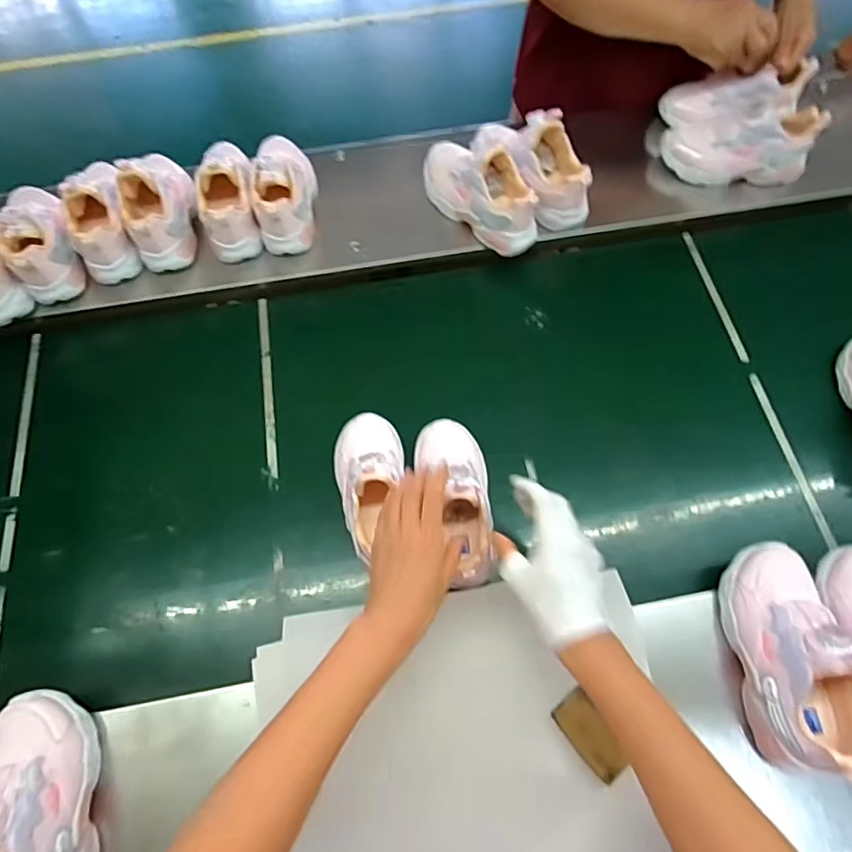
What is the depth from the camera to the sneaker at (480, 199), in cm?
71.0
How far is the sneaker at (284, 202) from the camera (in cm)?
73.5
